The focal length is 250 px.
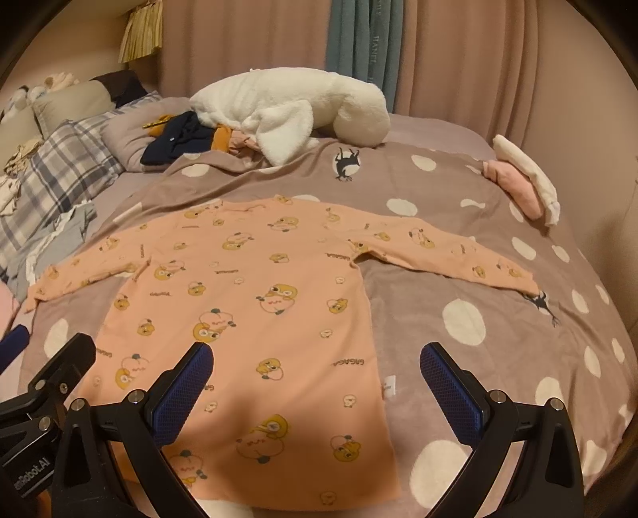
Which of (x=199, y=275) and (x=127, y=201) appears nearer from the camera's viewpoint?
(x=199, y=275)

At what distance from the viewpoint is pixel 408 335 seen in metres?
0.25

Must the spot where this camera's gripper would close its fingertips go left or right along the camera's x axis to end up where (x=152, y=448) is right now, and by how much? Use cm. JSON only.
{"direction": "left", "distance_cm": 4.4}

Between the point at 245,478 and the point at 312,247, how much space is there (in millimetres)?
281

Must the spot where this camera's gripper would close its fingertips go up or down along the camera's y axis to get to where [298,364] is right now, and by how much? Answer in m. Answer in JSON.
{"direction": "down", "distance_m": 0.044}

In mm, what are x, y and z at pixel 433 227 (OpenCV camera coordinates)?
(201, -83, 389)

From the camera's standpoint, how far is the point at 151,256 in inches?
12.41

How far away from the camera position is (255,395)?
0.609 feet

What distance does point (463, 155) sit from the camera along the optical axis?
59.4cm

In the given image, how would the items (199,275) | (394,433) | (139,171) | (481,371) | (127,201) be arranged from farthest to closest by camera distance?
(139,171), (127,201), (199,275), (481,371), (394,433)

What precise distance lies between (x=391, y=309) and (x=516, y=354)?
183 millimetres

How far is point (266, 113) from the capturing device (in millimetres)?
465

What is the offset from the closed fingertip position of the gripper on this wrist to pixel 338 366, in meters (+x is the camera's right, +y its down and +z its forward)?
(0.017, 0.045, 0.078)

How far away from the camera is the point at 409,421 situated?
18.0 cm

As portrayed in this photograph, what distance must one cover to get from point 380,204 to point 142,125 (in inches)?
32.07

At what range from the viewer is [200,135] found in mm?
532

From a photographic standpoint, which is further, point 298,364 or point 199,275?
point 199,275

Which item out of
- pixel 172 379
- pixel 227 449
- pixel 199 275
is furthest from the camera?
pixel 199 275

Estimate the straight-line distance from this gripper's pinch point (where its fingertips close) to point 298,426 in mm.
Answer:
97

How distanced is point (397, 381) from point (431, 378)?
13.0 centimetres

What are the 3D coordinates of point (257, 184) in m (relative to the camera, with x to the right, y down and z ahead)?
(-0.126, -0.188, 0.476)

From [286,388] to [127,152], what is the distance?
32.86 inches

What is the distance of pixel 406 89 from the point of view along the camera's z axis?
35.23 inches

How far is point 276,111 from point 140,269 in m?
0.44

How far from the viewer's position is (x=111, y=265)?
0.28 m

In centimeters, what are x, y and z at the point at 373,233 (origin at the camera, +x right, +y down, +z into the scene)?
(8.4, -6.1, 35.7)

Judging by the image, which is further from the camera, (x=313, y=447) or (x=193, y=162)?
(x=193, y=162)
